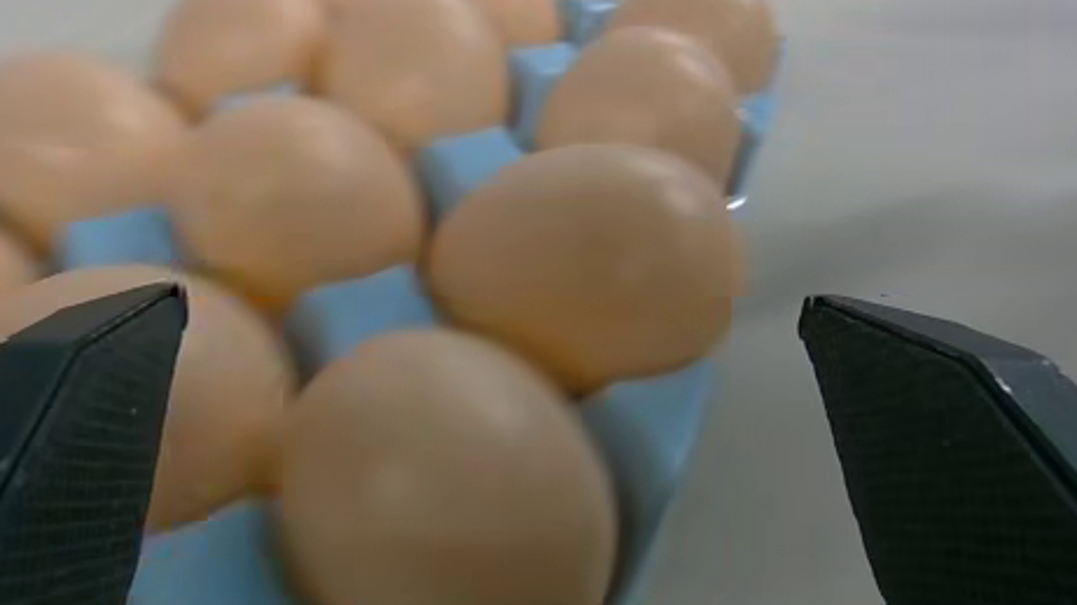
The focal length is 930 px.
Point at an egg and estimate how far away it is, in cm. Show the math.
Pixel: (445, 505)
Endpoints: (301, 597), (584, 433)
Size in pixels = √((584 − 301)² + (597 − 433)²) = 327 px
Real size ≈ 4.1 cm
Depth = focal length × real size / size in pixels = 930 × 4.1 / 327 = 11.7 cm
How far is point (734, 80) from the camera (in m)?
0.214
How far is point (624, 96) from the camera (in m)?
0.187
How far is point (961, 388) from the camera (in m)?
0.075
